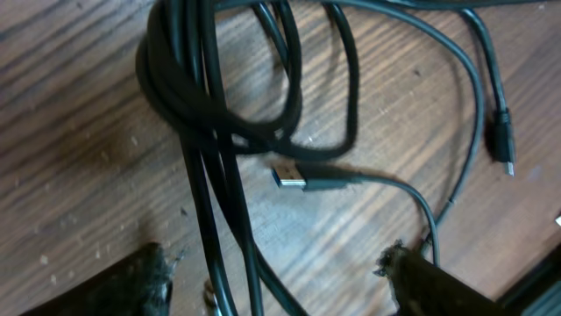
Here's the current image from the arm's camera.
Laterally, the small plug at 505,154 lies away from the gripper tips by 145 mm right.
The along-axis distance from the fingertips to the small plug at 505,154 works out to 95 mm.
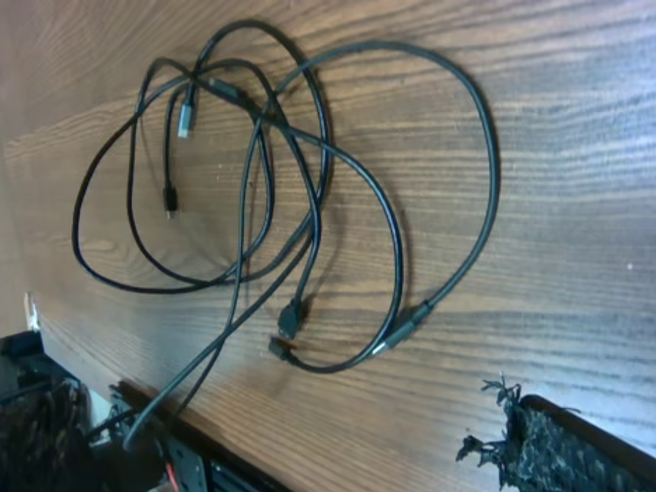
Laterally, the small plug at 292,313 lies away from the gripper tips by 2 mm left.
The along-axis distance from the fingertips to the small plug at 292,313 works out to 210 mm.
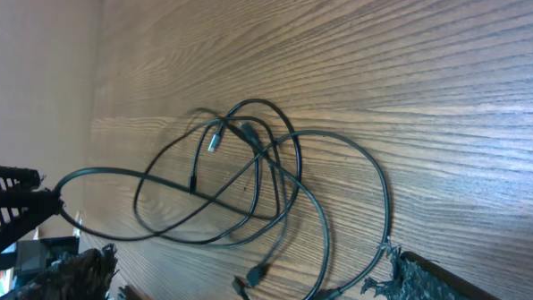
The along-axis distance from the fingertips to the small plug at 257,272 works out to 185 mm.
